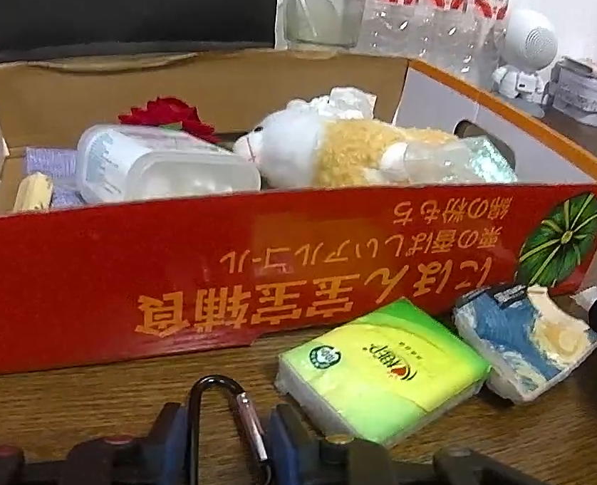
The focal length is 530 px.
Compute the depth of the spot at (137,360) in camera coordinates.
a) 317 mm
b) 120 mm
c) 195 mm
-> c
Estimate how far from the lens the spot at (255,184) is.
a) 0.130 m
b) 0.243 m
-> b
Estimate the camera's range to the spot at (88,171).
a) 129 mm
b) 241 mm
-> b
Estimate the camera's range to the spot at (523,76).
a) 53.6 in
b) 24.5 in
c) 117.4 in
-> b
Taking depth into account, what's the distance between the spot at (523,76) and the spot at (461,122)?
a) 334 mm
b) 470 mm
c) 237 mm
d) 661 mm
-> a
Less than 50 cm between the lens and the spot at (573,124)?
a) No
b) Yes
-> a
